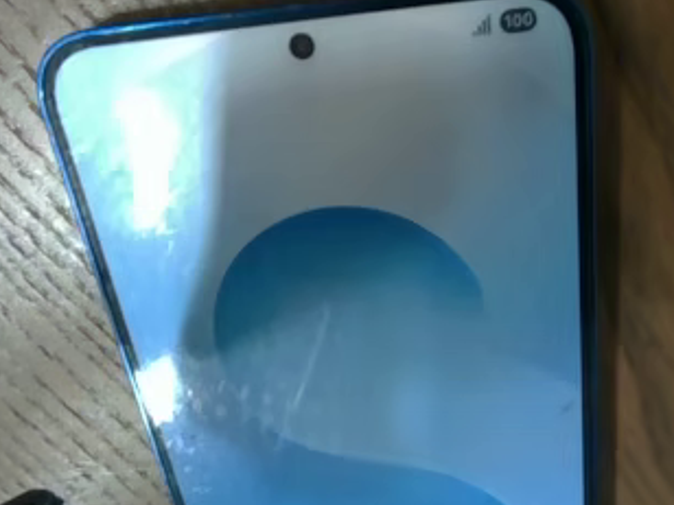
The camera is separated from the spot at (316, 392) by 118 millimeters.
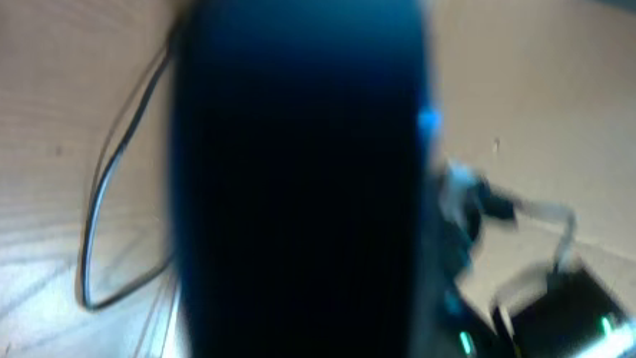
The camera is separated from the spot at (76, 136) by 278 millimeters.
